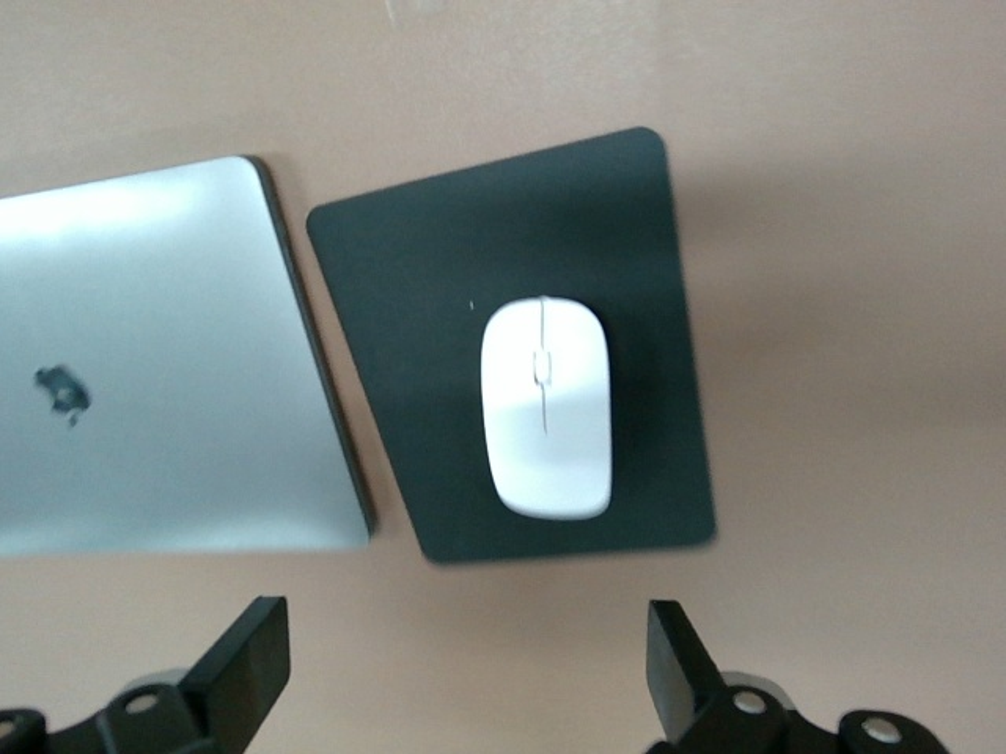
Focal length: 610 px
Query: Looking at the gripper camera image, is the white mouse narrower than 0.03 meters? (yes/no)
Result: No
Query: The white mouse stays put; if you carried the silver laptop there, would you move it right or left across the image?
Result: Right
